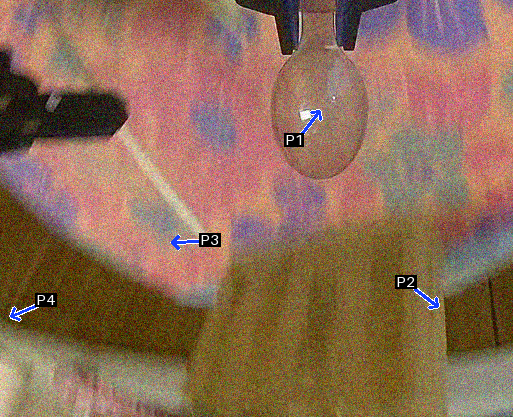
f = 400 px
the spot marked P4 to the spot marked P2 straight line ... 103.1 cm
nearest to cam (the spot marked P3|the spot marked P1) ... the spot marked P1
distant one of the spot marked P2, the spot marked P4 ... the spot marked P4
